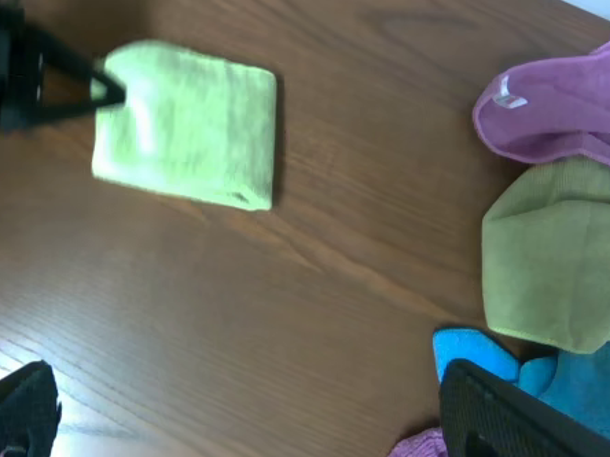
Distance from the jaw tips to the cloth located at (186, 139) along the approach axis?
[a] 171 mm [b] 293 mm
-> [b]
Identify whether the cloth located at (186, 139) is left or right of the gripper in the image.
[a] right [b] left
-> [b]
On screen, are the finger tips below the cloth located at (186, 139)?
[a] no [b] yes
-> [b]
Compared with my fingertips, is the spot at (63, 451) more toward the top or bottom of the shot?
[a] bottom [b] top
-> [a]
